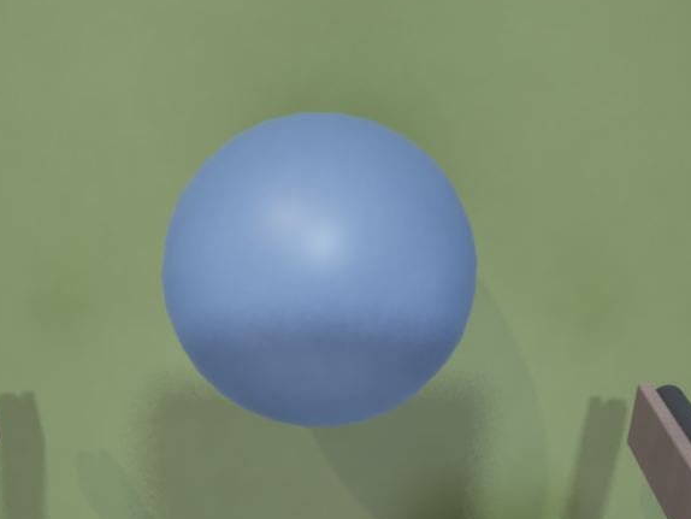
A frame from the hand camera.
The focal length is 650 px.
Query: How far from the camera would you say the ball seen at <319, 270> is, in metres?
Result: 0.069m
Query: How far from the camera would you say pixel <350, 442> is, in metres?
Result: 0.129m
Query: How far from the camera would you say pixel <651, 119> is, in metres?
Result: 0.101m
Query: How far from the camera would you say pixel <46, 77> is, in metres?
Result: 0.102m
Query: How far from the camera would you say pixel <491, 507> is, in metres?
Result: 0.134m
